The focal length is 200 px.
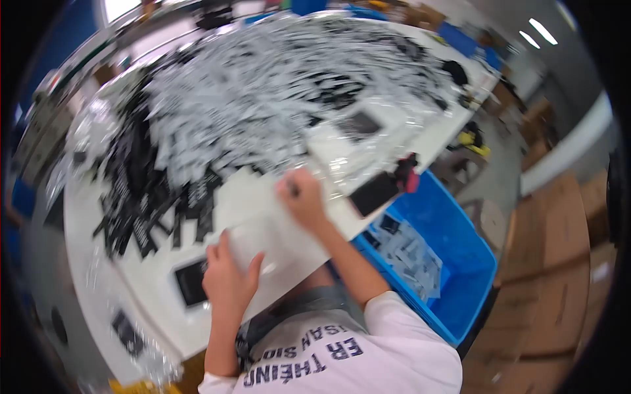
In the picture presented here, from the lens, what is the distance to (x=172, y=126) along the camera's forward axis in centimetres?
34.7

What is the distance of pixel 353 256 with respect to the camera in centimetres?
32.8

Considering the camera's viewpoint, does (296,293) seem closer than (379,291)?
No

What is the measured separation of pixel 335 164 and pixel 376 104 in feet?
0.722

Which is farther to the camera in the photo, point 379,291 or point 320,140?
point 320,140

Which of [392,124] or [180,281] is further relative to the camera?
[392,124]

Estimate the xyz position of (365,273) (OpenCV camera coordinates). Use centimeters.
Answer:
(8.8, 13.3, 33.0)

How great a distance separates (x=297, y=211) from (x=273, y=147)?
0.191 metres

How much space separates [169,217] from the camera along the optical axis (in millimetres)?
371

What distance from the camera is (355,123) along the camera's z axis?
16.97 inches

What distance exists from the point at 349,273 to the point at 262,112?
1.241 ft

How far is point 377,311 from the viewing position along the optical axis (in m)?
0.300

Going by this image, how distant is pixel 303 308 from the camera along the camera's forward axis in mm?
457

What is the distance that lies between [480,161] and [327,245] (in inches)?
58.41

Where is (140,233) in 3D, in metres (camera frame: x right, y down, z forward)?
(-0.400, 0.083, 0.327)

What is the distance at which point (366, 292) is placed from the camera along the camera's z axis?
1.102 ft

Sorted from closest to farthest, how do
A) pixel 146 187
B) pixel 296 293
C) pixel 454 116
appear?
1. pixel 146 187
2. pixel 296 293
3. pixel 454 116

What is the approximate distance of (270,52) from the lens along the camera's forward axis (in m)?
0.432

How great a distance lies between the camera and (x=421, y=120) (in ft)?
1.613

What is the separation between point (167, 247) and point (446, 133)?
0.976 metres

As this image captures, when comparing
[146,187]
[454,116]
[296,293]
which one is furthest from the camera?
[454,116]

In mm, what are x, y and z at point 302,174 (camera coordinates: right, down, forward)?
(-20, -35, 308)

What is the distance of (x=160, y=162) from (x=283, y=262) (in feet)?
1.115
